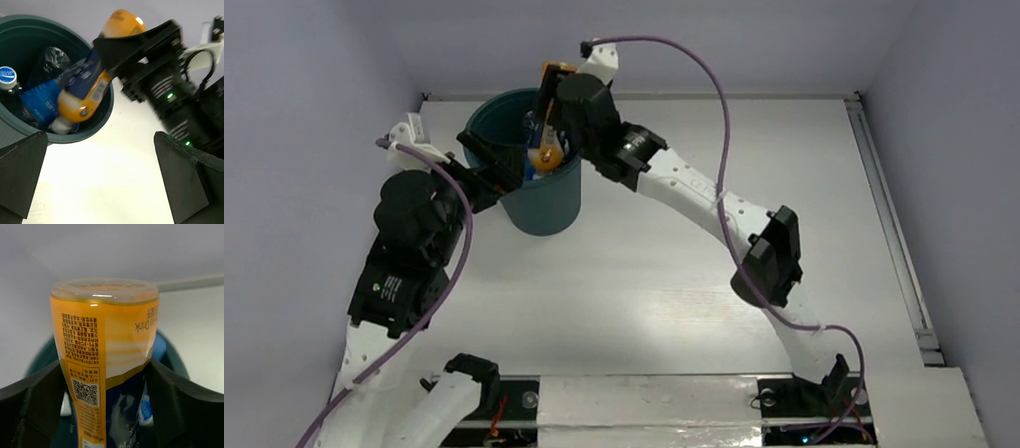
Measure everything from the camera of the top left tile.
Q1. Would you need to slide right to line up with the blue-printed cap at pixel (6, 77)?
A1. no

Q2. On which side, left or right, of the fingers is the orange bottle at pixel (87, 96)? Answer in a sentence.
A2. With respect to the fingers, the orange bottle at pixel (87, 96) is located on the left.

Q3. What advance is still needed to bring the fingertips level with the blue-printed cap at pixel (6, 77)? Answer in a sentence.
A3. To be level with the blue-printed cap at pixel (6, 77), the gripper must still advance 12.2 cm.

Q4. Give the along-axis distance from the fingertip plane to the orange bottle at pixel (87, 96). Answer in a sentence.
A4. Ignoring sideways offset, the orange bottle at pixel (87, 96) is ahead of the fingertips along the gripper's pointing direction by 12.3 cm.

